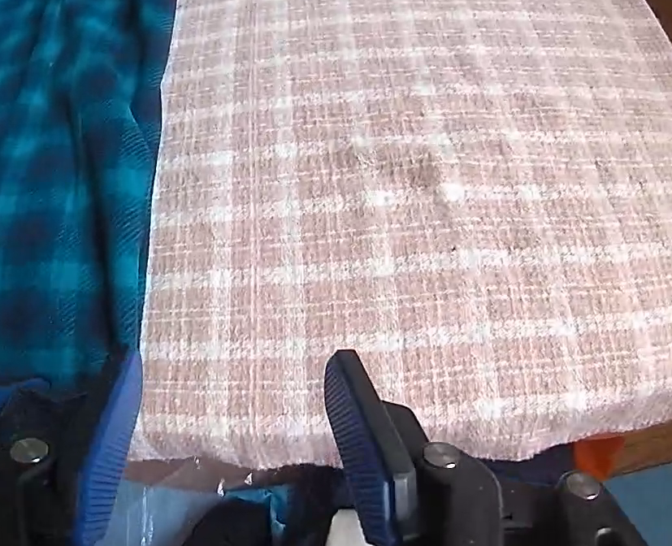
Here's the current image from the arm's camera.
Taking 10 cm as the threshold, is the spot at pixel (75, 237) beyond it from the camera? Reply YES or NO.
YES
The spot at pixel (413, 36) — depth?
33.2 cm
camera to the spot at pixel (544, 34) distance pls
32.6 cm
